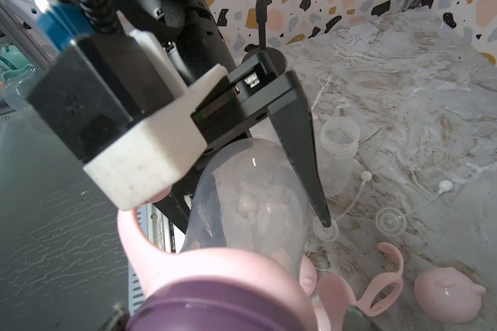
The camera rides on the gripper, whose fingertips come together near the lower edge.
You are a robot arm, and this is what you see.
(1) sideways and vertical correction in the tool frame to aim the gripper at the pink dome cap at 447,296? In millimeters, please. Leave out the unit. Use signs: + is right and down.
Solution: 273, 178
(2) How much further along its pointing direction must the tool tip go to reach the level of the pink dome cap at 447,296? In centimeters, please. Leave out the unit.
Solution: 16.0
